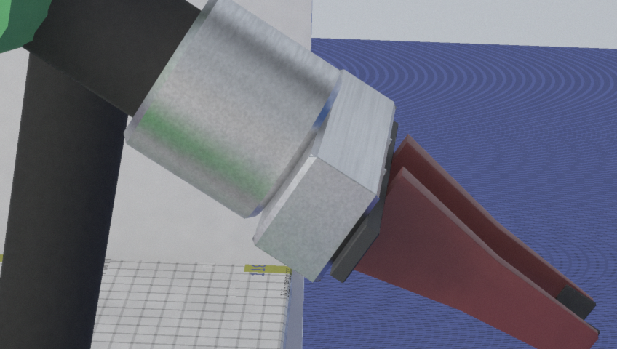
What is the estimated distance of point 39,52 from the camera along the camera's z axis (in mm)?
577

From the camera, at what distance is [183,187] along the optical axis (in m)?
1.327

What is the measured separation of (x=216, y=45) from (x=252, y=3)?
2.351 ft

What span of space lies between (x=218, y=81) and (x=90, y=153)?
0.162 meters

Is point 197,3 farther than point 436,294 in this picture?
Yes

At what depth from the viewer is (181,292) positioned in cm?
128.7

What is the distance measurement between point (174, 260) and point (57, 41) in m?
0.792

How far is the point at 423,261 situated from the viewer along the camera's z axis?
1.917 ft

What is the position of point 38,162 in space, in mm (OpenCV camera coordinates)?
(-123, -5, 707)

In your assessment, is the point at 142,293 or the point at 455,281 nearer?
the point at 455,281

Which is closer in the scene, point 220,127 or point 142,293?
point 220,127

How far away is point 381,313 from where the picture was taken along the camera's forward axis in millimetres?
2995

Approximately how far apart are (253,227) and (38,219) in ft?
2.048

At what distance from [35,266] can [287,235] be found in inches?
8.40

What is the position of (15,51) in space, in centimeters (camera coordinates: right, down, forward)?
(-24.4, -10.3, 129.3)

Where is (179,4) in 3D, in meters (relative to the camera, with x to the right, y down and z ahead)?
(-0.048, -0.063, 0.578)

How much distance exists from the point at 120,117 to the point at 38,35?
0.142 meters

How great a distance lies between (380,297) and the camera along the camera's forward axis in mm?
3071

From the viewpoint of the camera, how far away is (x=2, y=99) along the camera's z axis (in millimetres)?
1307

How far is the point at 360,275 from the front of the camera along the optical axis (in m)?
3.169

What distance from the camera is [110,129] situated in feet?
2.318
